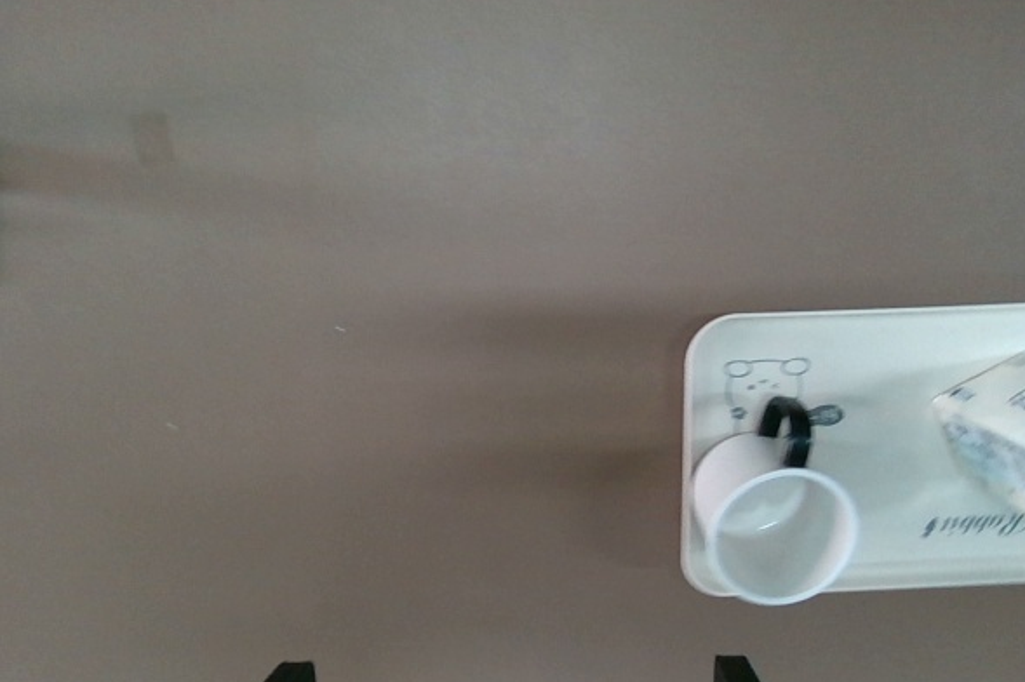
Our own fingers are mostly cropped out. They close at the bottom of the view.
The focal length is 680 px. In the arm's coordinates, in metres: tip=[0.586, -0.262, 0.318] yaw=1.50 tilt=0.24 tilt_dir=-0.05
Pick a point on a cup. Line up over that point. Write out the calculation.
Cup: at (778, 521)
Where the gripper would land: (544, 357)
Offset right in the picture ≈ 0.174 m
Offset up in the picture ≈ -0.130 m
Picture right, in the arm's axes = (cos(yaw), sin(yaw)) = (cos(1.50), sin(1.50)) = (0.071, 0.997)
Picture up, in the arm's axes = (-sin(yaw), cos(yaw)) = (-0.997, 0.071)
Move = offset right × picture right + offset up × picture up = 0.174 × (0.071, 0.997) + (-0.130) × (-0.997, 0.071) = (0.142, 0.164) m
Target = tip + move = (0.586, -0.262) + (0.142, 0.164) = (0.728, -0.098) m
Distance to move = √(0.142² + 0.164²) = 0.217 m
Lined up to begin with (within 0.02 m)? 0.217 ≥ 0.02, so no
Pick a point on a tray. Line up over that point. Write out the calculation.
Tray: at (867, 369)
Where the gripper would land: (544, 357)
Offset right in the picture ≈ 0.227 m
Offset up in the picture ≈ -0.013 m
Picture right, in the arm's axes = (cos(yaw), sin(yaw)) = (cos(1.50), sin(1.50)) = (0.071, 0.997)
Picture up, in the arm's axes = (-sin(yaw), cos(yaw)) = (-0.997, 0.071)
Move = offset right × picture right + offset up × picture up = 0.227 × (0.071, 0.997) + (-0.013) × (-0.997, 0.071) = (0.029, 0.225) m
Target = tip + move = (0.586, -0.262) + (0.029, 0.225) = (0.615, -0.037) m
Distance to move = √(0.029² + 0.225²) = 0.227 m
Lined up to begin with (within 0.02 m)? 0.227 ≥ 0.02, so no
